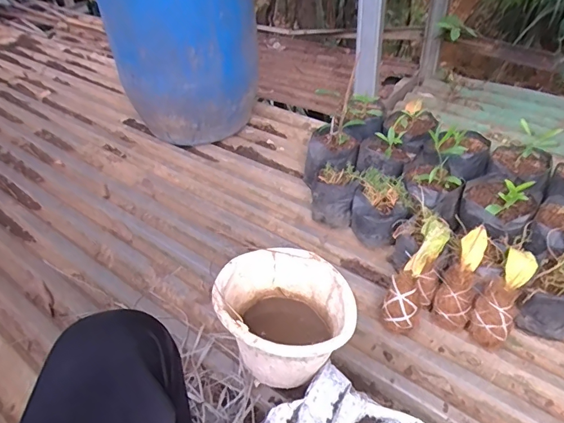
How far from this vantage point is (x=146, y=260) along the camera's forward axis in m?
1.068

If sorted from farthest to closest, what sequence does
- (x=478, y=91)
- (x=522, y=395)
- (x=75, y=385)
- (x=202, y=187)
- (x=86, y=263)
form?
1. (x=478, y=91)
2. (x=202, y=187)
3. (x=86, y=263)
4. (x=522, y=395)
5. (x=75, y=385)

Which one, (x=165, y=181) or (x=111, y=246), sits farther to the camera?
(x=165, y=181)

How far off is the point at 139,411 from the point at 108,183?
1025 mm

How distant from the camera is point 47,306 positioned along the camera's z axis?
0.955m

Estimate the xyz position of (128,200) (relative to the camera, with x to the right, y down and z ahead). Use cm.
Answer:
(-44.0, -3.1, 125.1)

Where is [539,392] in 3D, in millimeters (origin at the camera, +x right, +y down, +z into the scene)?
(450, 317, 765)

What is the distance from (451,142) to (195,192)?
0.718 m

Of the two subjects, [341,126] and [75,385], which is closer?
[75,385]

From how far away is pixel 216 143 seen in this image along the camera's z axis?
1.446 meters

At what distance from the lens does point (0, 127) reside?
1644 mm

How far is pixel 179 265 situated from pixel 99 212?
0.327 m

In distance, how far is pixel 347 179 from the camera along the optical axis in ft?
3.588

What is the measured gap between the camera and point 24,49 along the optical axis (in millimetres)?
2092

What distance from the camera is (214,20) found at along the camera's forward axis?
1.211 m

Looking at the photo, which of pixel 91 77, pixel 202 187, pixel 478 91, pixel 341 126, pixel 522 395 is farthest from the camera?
pixel 91 77

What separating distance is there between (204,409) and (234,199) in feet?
2.002

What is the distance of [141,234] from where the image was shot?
44.57 inches

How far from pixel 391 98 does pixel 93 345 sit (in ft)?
4.818

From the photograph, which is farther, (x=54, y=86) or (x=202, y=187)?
(x=54, y=86)

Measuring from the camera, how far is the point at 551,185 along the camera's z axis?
967 mm

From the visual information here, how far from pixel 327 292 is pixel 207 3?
85.5 cm

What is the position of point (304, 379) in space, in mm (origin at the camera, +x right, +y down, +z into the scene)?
(40, 298, 772)
